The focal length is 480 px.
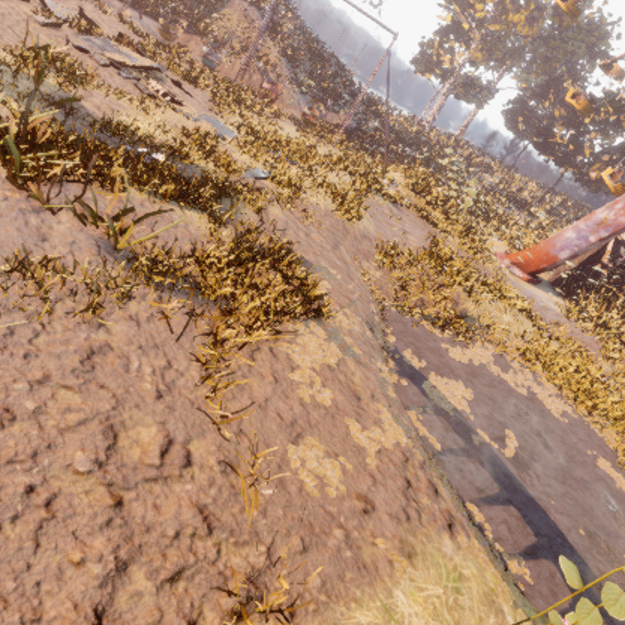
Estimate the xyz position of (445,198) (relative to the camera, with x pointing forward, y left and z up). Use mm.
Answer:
(24350, -6822, 5895)

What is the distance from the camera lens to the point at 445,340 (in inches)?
499

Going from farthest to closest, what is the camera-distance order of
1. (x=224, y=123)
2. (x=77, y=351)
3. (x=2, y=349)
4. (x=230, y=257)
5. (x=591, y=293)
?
1. (x=591, y=293)
2. (x=224, y=123)
3. (x=230, y=257)
4. (x=77, y=351)
5. (x=2, y=349)

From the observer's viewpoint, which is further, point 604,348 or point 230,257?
point 604,348

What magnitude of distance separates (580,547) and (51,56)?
1635 centimetres

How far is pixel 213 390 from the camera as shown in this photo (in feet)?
18.4

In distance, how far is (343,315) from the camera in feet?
30.9

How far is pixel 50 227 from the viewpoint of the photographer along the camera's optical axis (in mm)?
6616

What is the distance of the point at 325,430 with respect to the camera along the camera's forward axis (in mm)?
6465

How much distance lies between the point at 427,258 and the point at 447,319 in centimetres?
276

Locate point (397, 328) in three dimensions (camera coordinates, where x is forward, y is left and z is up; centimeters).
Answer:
(1161, -205, -36)

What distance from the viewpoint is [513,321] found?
1617cm

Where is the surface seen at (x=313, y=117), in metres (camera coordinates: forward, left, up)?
(25.55, -0.07, 10.65)

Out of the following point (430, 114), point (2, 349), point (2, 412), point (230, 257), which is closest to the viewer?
point (2, 412)

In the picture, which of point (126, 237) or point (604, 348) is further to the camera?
point (604, 348)

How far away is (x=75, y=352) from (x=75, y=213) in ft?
8.42

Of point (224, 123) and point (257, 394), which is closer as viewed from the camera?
point (257, 394)

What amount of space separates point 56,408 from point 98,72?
12886 mm

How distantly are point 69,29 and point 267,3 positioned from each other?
20.0m

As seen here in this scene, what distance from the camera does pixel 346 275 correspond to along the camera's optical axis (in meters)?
11.2

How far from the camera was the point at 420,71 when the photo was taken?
57.1 meters

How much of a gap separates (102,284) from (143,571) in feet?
12.1

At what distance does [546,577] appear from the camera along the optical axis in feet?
24.2
